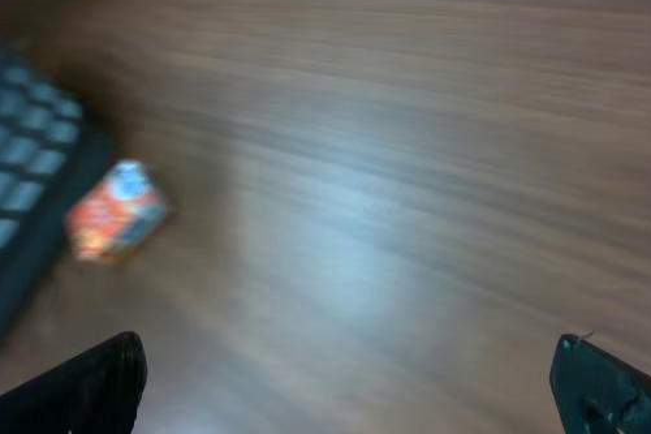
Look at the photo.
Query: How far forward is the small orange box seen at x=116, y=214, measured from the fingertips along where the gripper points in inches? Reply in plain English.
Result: The approach depth from the fingertips to the small orange box is about 8.5 inches.
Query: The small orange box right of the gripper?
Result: No
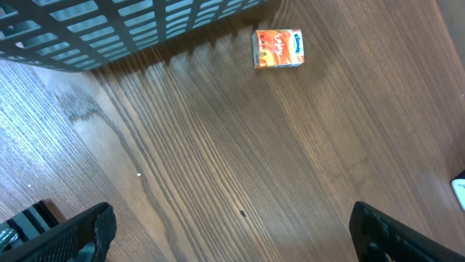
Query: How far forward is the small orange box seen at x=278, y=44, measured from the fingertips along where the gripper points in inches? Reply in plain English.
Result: The approach depth from the fingertips to the small orange box is about 11.7 inches.
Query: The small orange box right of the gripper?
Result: Yes
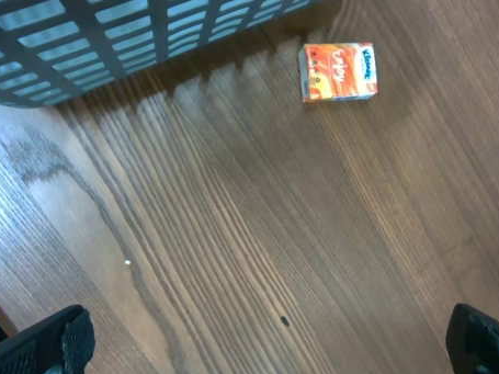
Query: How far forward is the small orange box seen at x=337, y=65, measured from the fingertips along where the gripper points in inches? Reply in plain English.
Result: The approach depth from the fingertips to the small orange box is about 11.7 inches.
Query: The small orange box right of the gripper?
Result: Yes
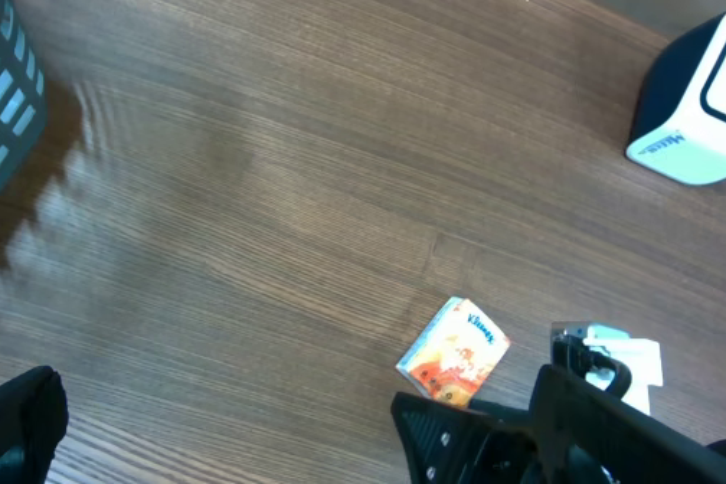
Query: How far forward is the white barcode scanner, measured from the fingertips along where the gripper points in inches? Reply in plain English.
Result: The approach depth from the fingertips to the white barcode scanner is about 11.8 inches.
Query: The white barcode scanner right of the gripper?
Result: Yes
